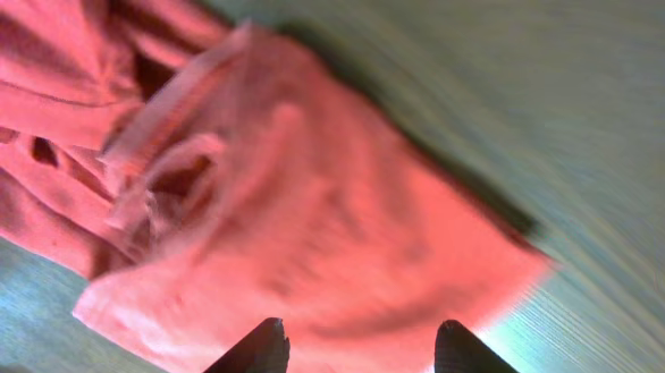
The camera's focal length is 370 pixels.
Should the jaws be shifted right to match up with the orange-red cloth at pixel (255,208)? Answer yes or no. No
Moving forward 20 cm along where it's aimed, does the hand stay short of the orange-red cloth at pixel (255,208)? Answer yes or no. No
